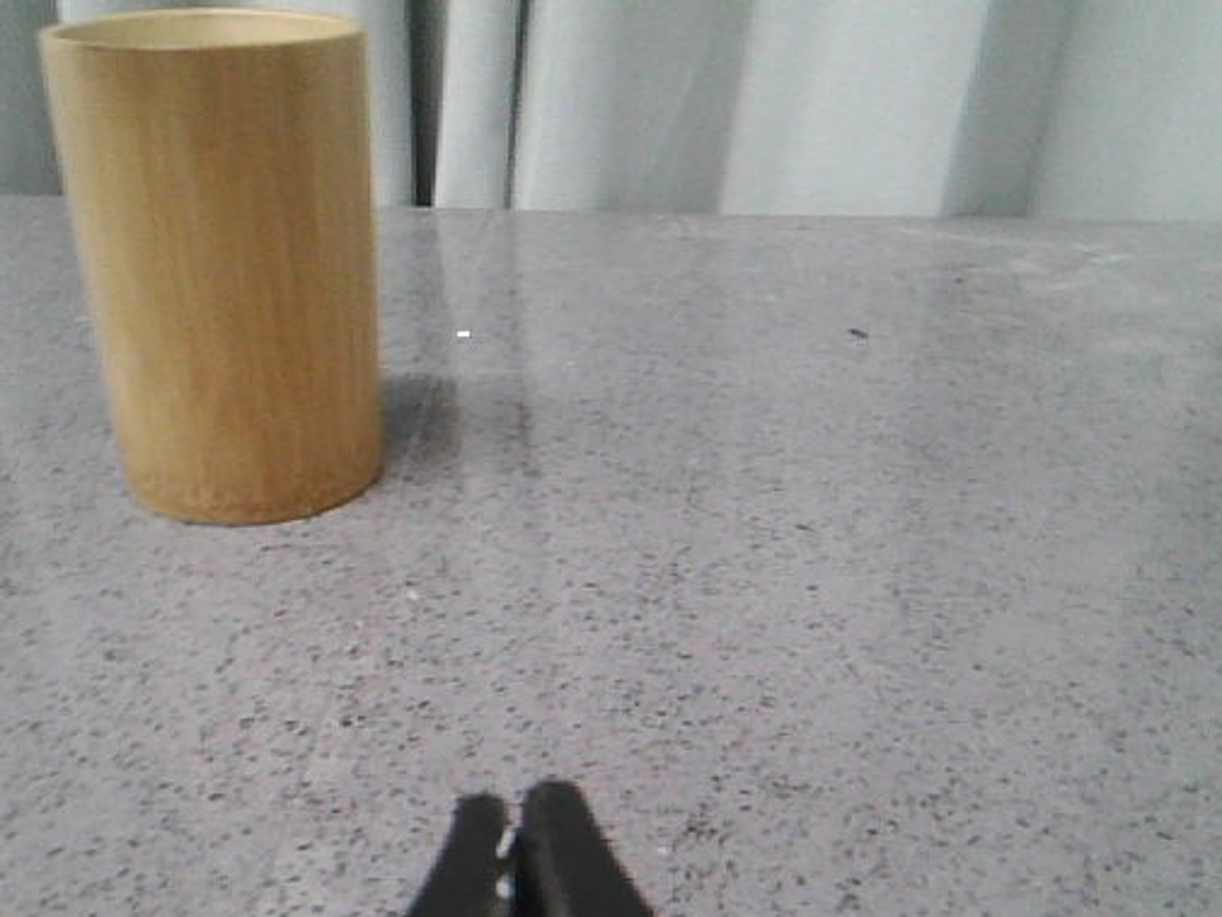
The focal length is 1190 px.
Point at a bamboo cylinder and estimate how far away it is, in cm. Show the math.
Location: (221, 264)
Edges: (80, 273), (373, 258)
Apparent size = sqrt((373 - 80)^2 + (273 - 258)^2) = 293 px
True size ≈ 7.8 cm
Distance from the camera = focal length * true size / apparent size = 1190 * 7.8 / 293 = 31.7 cm
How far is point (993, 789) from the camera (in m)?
0.249
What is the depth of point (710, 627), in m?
0.301
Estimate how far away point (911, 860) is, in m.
0.231
